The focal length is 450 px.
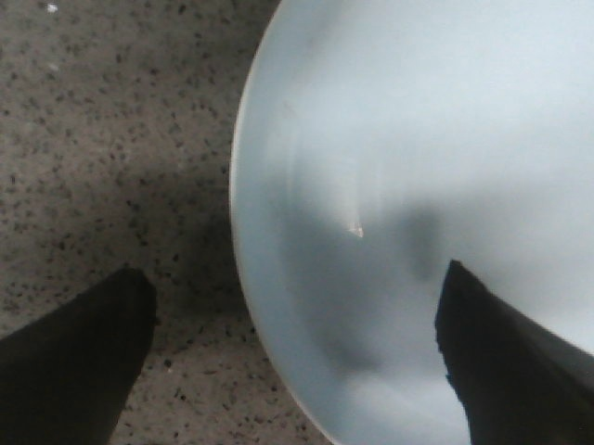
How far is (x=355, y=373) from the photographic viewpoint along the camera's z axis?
135 mm

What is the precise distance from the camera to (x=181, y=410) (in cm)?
13.8

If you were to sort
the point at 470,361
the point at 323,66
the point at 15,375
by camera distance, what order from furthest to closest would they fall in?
the point at 323,66 > the point at 470,361 > the point at 15,375

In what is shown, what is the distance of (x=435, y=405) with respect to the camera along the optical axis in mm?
140

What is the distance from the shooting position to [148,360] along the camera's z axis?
136 millimetres

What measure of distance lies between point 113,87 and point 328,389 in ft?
0.343

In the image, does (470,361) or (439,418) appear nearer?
(470,361)

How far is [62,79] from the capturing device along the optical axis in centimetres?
12.8

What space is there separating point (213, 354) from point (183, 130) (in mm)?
67

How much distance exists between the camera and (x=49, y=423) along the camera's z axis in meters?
0.075

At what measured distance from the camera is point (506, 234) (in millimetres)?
137

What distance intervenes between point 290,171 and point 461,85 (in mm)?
56

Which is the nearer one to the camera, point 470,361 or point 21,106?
point 470,361

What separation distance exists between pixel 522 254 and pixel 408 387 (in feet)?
0.173

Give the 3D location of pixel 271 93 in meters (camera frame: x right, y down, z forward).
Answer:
(-0.007, -0.029, 0.123)

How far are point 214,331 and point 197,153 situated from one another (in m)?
0.053

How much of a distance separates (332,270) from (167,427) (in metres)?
0.069

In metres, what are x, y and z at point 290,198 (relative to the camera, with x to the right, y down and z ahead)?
(-0.002, -0.001, 0.130)

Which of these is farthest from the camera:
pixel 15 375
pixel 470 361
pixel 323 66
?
pixel 323 66

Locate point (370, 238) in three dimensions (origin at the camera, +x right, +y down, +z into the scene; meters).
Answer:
(0.022, 0.011, 0.136)

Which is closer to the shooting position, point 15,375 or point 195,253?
point 15,375

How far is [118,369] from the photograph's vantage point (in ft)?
0.316

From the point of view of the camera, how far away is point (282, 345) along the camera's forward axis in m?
0.127
